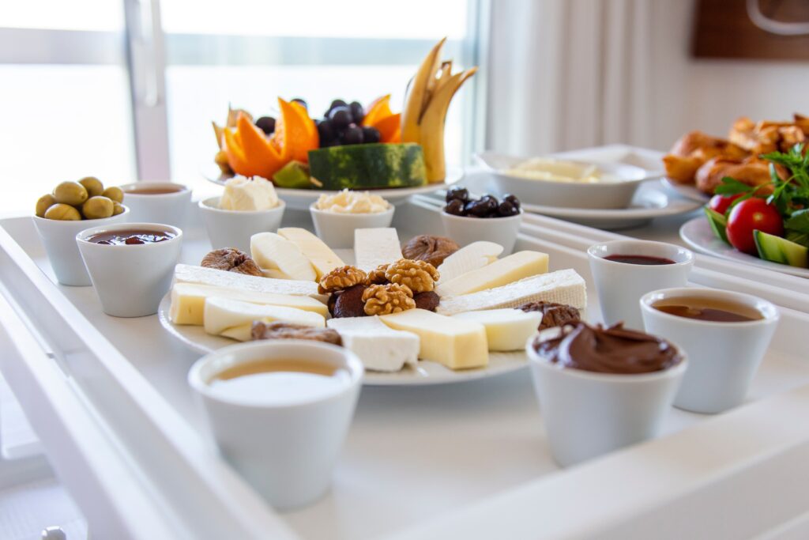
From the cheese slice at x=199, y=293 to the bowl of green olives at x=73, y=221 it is 0.160 meters.
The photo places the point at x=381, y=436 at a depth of 0.618 meters.
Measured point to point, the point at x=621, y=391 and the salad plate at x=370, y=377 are 0.138 meters apart.
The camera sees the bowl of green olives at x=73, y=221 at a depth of 0.805 meters.
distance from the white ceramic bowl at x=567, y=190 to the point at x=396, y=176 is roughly 0.148 meters
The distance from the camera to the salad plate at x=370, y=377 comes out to 0.628 meters.
